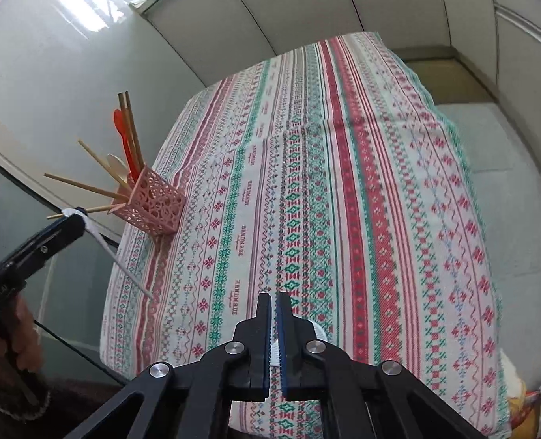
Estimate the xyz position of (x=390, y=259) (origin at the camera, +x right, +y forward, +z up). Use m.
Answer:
(0.114, 0.208, -0.036)

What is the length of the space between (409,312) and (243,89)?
58.2cm

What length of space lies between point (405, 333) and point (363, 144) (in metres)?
0.23

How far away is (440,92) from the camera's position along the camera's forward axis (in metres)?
0.66

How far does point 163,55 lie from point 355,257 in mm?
1146

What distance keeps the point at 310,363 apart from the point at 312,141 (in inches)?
12.02

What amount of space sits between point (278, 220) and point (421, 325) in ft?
0.64

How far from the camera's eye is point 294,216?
11.14 inches

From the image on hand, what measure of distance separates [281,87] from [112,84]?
24.74 inches

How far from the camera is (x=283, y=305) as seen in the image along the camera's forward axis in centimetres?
10.5

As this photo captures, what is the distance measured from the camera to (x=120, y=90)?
0.66 metres

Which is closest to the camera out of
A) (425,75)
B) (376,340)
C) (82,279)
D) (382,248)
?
(376,340)

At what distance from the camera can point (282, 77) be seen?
1.603ft

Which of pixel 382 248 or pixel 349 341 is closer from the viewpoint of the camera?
pixel 349 341

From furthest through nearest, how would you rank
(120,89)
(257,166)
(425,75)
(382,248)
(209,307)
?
(425,75)
(120,89)
(257,166)
(209,307)
(382,248)

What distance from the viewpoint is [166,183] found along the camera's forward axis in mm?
367

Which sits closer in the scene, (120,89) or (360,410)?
(360,410)

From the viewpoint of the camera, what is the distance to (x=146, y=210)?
330 millimetres

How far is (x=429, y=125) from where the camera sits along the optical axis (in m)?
0.24

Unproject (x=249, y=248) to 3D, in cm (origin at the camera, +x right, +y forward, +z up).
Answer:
(-2.5, 29.0, -3.5)

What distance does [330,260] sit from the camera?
23.7 cm

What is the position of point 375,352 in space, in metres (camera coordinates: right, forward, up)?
(0.091, 0.173, -0.114)
